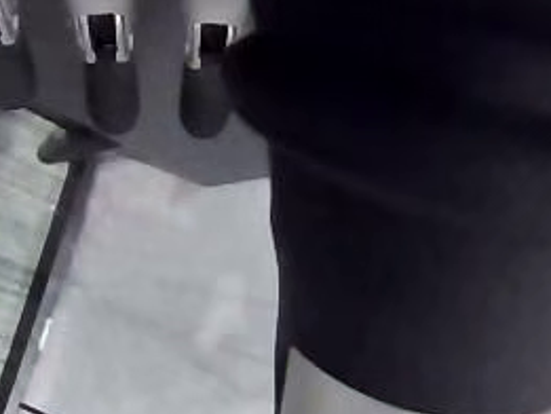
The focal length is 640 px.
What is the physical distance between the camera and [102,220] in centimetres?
65.7

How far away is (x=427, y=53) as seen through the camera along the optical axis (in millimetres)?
49

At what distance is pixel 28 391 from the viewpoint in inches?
25.02

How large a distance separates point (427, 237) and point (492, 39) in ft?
0.055

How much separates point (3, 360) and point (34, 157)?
0.219m

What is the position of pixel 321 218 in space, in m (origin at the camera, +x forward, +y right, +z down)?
(0.059, 0.004, 0.001)

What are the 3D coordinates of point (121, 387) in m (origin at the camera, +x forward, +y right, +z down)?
(0.516, -0.127, 0.148)

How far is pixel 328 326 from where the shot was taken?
6.5 cm

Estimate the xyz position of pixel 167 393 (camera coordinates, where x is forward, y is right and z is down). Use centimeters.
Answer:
(46.8, -8.1, 13.8)

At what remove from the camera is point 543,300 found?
5.7 centimetres

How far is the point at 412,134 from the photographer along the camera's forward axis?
0.050 m

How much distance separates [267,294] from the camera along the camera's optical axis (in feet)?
1.411

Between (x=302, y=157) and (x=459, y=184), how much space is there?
0.014 metres

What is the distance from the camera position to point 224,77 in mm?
64

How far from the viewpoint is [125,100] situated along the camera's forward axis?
0.157 meters

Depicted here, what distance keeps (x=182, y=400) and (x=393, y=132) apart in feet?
1.424
